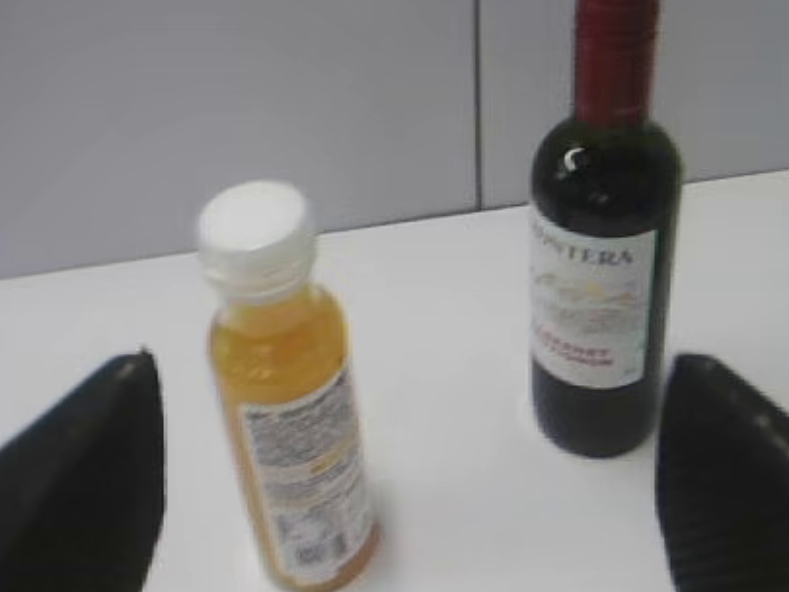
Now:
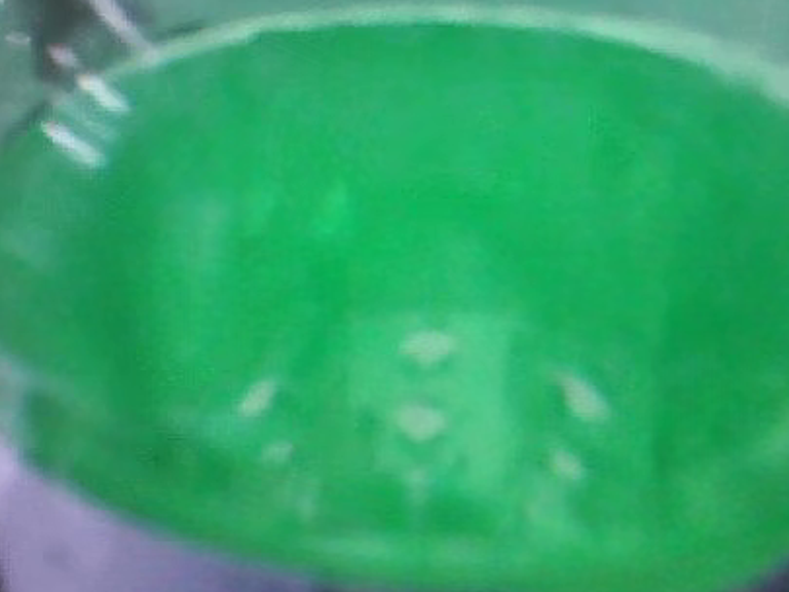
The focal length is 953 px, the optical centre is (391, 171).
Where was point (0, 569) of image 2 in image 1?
on the gripper
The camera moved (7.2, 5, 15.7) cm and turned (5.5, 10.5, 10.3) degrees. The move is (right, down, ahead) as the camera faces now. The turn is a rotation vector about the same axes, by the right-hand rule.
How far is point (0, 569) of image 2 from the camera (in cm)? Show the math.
In image 1: it moves with the camera, so can't triangulate
Depth ≈ 7.5 cm
